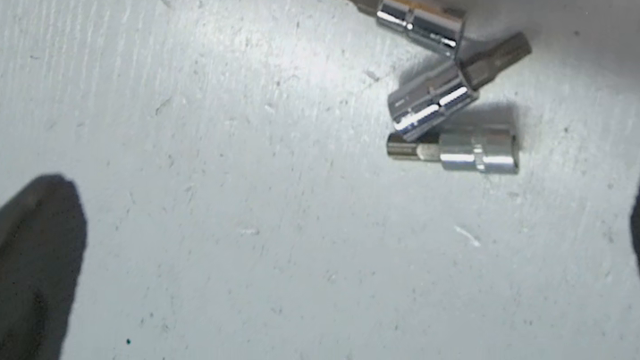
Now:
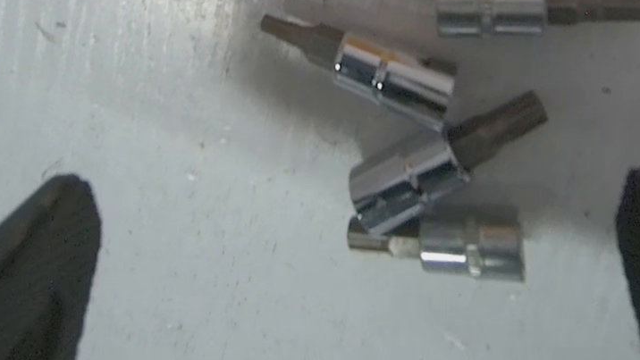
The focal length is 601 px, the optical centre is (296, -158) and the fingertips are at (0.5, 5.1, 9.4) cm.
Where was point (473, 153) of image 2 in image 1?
[478, 76]
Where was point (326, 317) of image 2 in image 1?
[371, 219]
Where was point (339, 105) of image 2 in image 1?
[380, 45]
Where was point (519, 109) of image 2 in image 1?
[511, 46]
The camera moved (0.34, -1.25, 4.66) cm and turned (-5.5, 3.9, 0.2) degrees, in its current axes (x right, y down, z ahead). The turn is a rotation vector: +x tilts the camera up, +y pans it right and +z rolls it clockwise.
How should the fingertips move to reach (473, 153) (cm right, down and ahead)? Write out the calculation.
In image 1: (478, 76)
Lens distortion: small
Corrected for the turn = (478, 76) rotated by (5.5, -3.9, -0.2) degrees = (430, 8)
Shift in y = 8 − 153 = -145 px
Pixels from centre = 8 − (-158) = 166 px
Depth = (focal length × move down − pixels from centre × move ahead) / shift = (601 × (-1.25) − 166 × 4.66) / (-145) = (-751.25 − 773.56) / (-145) = -1524.81 / (-145) = 10.5 cm
Right of the camera ≈ 3.1 cm
Down from the camera ≈ 5.1 cm
Offset = (right, down, depth) − fingertips = (3.1, 5.1, 10.5) − (0.5, 5.1, 9.4) = (2.6, 0.0, 1.1) cm
Between the fingers? maybe
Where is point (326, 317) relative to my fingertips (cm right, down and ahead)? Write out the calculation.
In image 1: (371, 219)
Lens distortion: small
Corrected for the turn = (371, 219) rotated by (5.5, -3.9, -0.2) degrees = (328, 141)
Shift in y = 141 − 317 = -176 px
Pixels from centre = 141 − (-158) = 299 px
Depth = (focal length × move down − pixels from centre × move ahead) / shift = (601 × (-1.25) − 299 × 4.66) / (-176) = (-751.25 − 1393.34) / (-176) = -2144.59 / (-176) = 12.2 cm
Right of the camera ≈ 0.6 cm
Down from the camera ≈ 9.0 cm
Offset = (right, down, depth) − fingertips = (0.6, 9.0, 12.2) − (0.5, 5.1, 9.4) = (0.1, 3.9, 2.8) cm
Between the fingers? no
